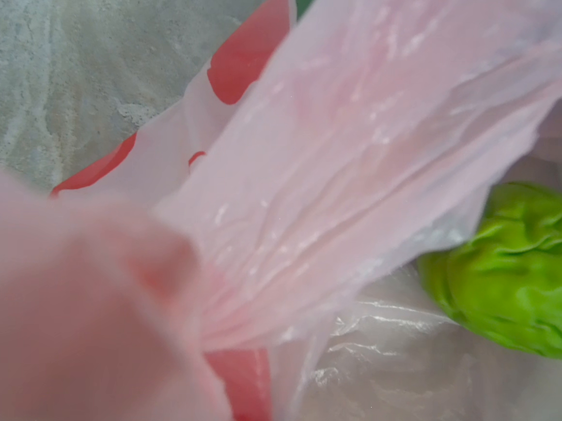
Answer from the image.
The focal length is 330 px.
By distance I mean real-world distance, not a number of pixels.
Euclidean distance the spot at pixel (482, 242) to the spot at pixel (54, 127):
21 centimetres.
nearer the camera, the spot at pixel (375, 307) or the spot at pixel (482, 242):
The spot at pixel (482, 242).
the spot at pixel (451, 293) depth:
16 centimetres.
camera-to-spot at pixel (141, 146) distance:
17 centimetres.
